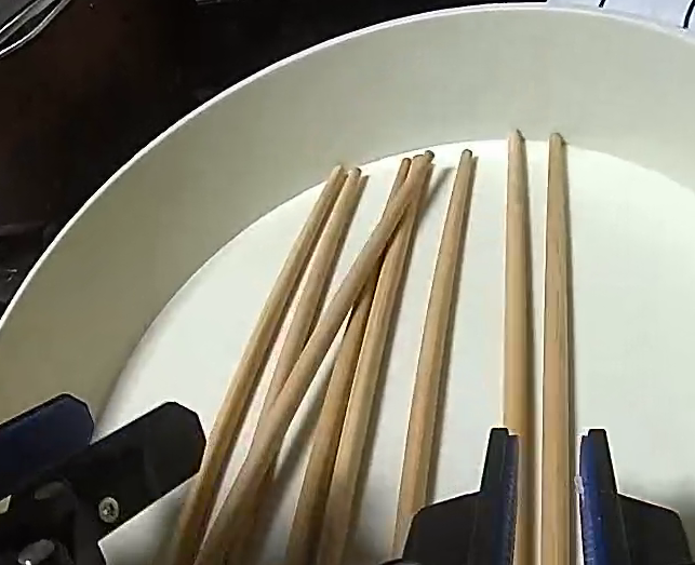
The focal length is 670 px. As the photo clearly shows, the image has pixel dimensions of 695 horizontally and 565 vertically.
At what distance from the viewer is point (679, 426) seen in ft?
0.509

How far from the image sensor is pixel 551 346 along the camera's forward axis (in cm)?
18.6

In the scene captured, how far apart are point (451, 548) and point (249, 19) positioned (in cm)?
57.6

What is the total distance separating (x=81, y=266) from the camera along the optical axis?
261mm

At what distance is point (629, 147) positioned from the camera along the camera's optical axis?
0.706 feet

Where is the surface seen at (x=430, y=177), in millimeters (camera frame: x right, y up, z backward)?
(32, 42, -262)

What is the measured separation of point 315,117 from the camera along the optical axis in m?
0.274

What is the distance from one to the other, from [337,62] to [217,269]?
10.0 centimetres

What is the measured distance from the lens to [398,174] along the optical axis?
266mm

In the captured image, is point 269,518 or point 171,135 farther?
point 171,135

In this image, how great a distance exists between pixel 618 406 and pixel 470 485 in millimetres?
46

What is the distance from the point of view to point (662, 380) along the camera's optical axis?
0.166m

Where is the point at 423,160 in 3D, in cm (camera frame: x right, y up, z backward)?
(2.9, 4.9, -26.3)

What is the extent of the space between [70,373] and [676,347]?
0.227 meters

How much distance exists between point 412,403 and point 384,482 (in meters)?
0.026

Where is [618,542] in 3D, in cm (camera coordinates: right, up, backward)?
(3.6, -3.6, -8.1)

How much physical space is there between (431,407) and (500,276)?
5.2 cm

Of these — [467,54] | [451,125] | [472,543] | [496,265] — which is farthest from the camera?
[451,125]

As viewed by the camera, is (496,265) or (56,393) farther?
(56,393)

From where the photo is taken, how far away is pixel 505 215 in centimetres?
23.1

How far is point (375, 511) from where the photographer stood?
0.182 metres

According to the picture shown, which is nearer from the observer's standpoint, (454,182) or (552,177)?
(552,177)

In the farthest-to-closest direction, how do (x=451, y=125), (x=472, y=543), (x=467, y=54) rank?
1. (x=451, y=125)
2. (x=467, y=54)
3. (x=472, y=543)
